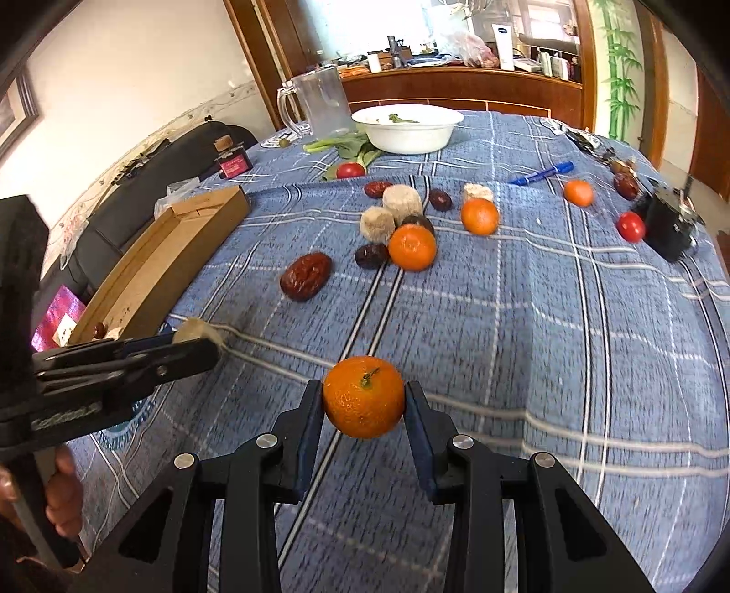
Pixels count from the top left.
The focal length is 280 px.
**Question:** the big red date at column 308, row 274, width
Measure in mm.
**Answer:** about 28 millimetres

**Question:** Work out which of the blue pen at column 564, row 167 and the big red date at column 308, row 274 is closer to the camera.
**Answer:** the big red date

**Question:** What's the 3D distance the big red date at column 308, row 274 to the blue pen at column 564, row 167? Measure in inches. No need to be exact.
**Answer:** about 13 inches

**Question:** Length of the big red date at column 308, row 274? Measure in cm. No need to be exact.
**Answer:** about 4 centimetres

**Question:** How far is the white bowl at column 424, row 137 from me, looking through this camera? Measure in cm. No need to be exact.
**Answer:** about 29 centimetres

